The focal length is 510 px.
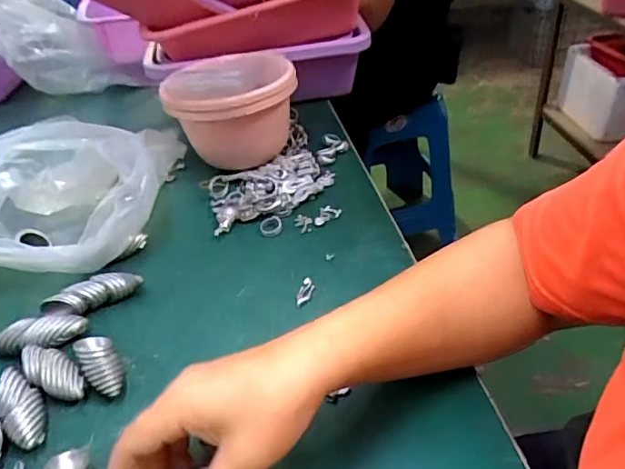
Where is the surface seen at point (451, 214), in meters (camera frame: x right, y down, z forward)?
(0.389, -0.054, 1.394)

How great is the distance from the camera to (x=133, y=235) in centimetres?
51.0

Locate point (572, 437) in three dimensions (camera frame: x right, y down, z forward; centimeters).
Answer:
(24.0, 18.7, 45.5)

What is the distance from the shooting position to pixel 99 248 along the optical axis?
19.23 inches

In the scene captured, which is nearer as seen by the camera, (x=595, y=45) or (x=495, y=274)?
(x=495, y=274)

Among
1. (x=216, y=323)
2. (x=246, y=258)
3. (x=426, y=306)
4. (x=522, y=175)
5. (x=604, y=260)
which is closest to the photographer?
(x=604, y=260)

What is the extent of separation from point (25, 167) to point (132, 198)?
11.9cm

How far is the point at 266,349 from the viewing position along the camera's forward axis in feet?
0.983

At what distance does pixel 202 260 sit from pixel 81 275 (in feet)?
0.373

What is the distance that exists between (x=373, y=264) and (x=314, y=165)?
17.1cm

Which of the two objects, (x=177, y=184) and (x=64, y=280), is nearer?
(x=64, y=280)

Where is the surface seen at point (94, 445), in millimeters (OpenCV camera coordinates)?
(-149, 145, 358)

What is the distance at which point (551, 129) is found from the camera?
5.110 ft

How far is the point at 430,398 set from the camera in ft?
1.153

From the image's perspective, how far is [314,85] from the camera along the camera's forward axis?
67.9 cm

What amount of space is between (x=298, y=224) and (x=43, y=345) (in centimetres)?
24.6

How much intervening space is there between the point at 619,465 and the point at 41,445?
35.7 cm

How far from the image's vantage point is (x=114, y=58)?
873 mm

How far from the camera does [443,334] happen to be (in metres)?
0.315

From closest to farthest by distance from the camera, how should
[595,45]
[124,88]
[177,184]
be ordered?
[177,184], [124,88], [595,45]

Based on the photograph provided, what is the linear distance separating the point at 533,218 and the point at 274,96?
0.318 meters

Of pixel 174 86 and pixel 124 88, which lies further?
pixel 124 88

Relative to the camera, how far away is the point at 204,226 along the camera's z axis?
551 millimetres
